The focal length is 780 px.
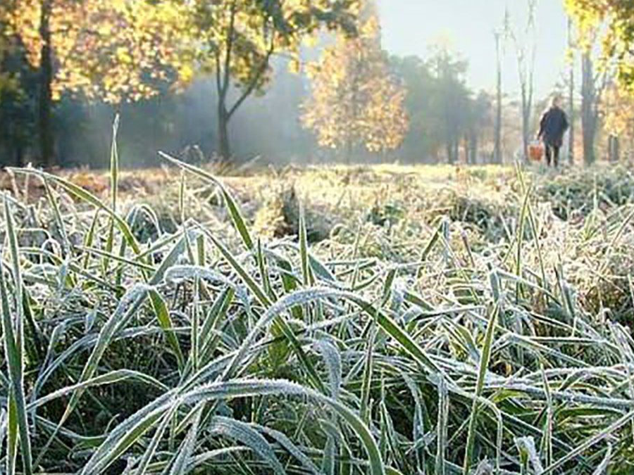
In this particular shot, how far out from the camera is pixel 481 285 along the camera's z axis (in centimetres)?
100

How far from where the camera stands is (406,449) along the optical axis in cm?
68

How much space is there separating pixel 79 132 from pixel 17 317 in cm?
2791

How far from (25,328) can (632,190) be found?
563 cm

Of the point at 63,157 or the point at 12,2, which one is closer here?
the point at 12,2

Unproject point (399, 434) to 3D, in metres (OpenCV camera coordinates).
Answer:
(0.08, 0.18, 0.72)

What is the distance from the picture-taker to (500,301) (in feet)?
2.26

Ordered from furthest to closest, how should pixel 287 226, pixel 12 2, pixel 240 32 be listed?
pixel 240 32 → pixel 12 2 → pixel 287 226

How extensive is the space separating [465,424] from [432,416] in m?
0.06

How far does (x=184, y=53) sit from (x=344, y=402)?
19551 mm

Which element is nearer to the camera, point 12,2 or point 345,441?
point 345,441

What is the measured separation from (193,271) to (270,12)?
19.1m

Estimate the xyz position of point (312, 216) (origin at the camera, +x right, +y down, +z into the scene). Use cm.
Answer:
(-2, -11, 398)

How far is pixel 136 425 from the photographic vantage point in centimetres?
55

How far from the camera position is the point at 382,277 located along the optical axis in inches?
39.1

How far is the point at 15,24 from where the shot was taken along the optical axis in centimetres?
1509

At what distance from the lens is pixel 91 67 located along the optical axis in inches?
639

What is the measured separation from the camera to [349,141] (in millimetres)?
33441

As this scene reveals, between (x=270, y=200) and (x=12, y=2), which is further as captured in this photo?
(x=12, y=2)

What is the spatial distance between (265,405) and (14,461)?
8.5 inches

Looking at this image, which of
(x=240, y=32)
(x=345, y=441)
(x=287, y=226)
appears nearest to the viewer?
(x=345, y=441)

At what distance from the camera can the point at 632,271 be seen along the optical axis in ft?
4.89

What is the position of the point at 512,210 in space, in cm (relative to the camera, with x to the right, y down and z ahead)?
(100, -14, 396)
